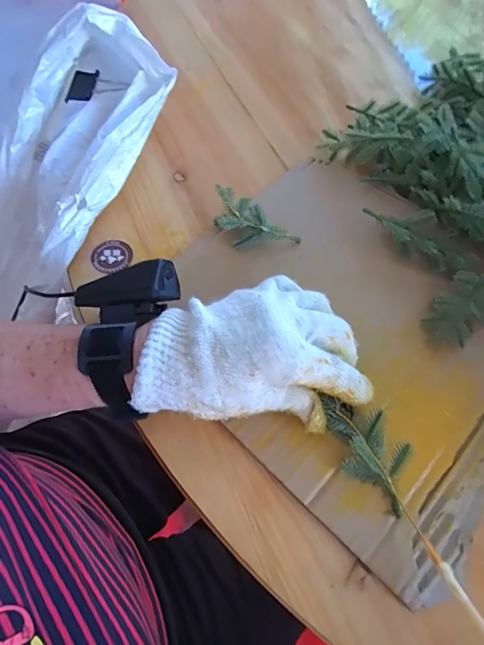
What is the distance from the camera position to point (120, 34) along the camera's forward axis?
377 mm

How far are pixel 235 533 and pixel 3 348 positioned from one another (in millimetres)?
186

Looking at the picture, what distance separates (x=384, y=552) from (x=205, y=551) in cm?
26.5

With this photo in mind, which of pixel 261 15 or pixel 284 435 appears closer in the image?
pixel 284 435

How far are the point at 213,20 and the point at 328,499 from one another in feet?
1.87

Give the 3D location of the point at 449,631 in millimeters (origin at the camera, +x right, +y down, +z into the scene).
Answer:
(118, 177, 230)

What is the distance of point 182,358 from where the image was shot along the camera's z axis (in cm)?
22.8

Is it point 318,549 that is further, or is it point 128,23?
point 128,23

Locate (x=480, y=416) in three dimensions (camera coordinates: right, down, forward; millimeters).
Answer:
(163, 65, 275)

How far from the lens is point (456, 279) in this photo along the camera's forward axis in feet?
0.97

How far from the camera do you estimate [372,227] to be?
341 mm

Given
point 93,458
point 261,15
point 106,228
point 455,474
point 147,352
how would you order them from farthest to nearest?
point 261,15 > point 93,458 > point 106,228 > point 455,474 > point 147,352

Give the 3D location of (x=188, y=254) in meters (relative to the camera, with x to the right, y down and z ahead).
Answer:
(-0.046, -0.058, 0.343)

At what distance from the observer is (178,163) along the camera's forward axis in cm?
39.5

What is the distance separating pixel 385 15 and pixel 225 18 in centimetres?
31.4

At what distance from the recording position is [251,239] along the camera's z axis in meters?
0.33

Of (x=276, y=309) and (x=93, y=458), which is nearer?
(x=276, y=309)

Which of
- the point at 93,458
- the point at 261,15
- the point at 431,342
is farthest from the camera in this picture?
the point at 261,15

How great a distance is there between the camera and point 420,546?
0.24m

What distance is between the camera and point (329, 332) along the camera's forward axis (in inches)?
9.68

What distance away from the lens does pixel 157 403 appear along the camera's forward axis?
9.32 inches

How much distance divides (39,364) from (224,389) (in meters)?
0.12

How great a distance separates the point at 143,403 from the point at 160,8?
1.742 feet
